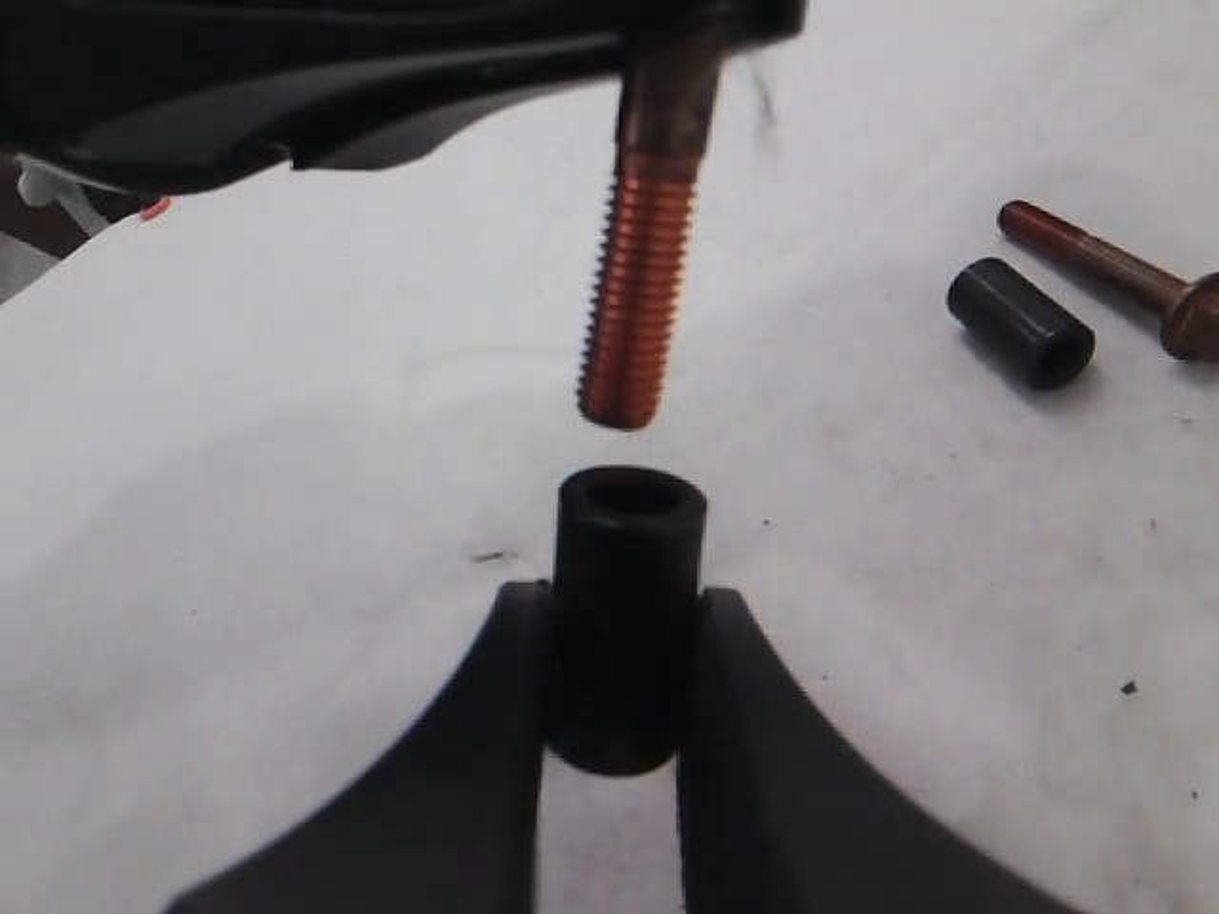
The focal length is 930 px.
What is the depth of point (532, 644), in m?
0.10
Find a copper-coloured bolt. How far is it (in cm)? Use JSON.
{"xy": [646, 286], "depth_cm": 11.0}
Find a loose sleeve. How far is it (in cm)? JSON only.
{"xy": [1023, 320], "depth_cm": 21.9}
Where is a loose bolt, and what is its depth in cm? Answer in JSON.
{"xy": [1124, 277], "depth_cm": 22.2}
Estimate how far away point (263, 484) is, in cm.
32.4
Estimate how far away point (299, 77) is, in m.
0.10
